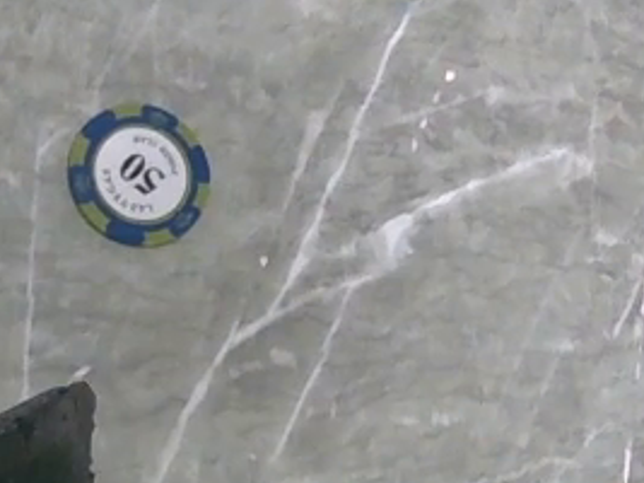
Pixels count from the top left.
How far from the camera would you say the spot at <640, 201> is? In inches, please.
I'd estimate 15.4 in.

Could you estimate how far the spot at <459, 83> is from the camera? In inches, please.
Maybe 14.1 in.

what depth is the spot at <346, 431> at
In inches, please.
Its depth is about 12.7 in.

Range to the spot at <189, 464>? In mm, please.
298 mm or so.

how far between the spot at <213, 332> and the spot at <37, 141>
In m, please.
~0.071 m

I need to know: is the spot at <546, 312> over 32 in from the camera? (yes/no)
No

